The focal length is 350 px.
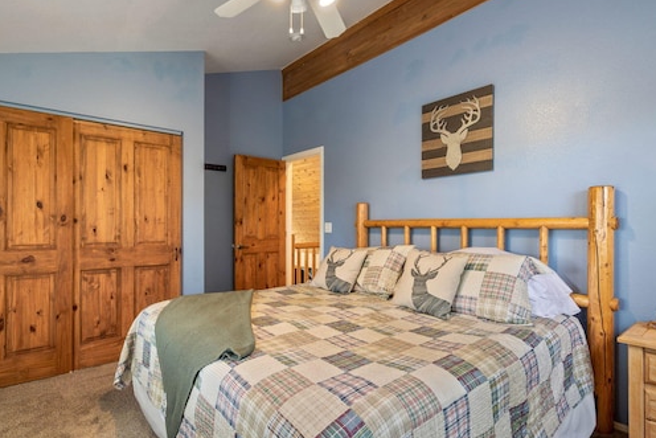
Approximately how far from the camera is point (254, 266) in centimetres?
428

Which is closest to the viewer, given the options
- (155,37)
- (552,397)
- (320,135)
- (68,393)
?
(552,397)

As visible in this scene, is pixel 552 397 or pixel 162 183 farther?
pixel 162 183

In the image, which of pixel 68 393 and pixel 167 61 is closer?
pixel 68 393

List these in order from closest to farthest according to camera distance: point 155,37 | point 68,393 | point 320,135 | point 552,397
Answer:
point 552,397 < point 68,393 < point 155,37 < point 320,135

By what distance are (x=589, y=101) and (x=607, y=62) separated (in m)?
0.22

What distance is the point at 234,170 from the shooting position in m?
4.15

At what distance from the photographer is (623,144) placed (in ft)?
6.76

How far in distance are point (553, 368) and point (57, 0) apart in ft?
11.3

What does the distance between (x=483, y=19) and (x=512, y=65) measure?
45 cm

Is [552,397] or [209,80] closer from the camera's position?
[552,397]

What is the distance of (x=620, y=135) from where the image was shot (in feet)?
6.78

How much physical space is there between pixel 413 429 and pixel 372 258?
5.43ft

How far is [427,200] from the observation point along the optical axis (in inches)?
117

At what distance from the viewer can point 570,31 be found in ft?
7.34

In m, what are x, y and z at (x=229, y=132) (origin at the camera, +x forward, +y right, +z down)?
(4.20, -1.19, -1.03)

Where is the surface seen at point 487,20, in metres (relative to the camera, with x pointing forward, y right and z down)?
(2.61, 1.14, -1.43)

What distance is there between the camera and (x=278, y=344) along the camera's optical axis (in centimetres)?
150

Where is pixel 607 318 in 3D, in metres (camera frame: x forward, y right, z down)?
(2.00, 1.55, 0.55)

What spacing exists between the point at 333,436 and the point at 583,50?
2534 millimetres

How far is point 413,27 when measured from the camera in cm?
307

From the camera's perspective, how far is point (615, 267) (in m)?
2.09

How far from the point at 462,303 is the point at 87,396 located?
255 centimetres
